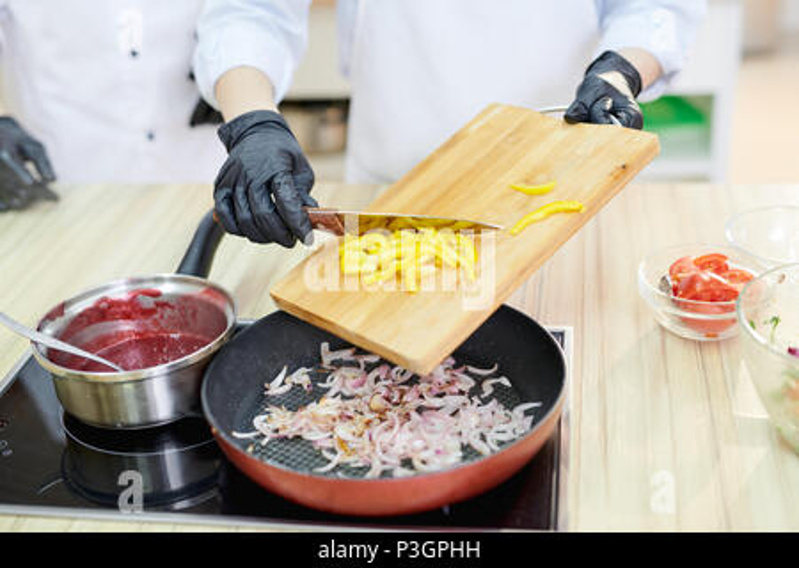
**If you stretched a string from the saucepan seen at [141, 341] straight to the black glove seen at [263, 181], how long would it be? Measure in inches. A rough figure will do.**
7

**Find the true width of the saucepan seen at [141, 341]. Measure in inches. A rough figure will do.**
5

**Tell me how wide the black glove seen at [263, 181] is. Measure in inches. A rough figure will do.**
4

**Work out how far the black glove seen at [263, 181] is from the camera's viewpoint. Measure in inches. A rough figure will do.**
45

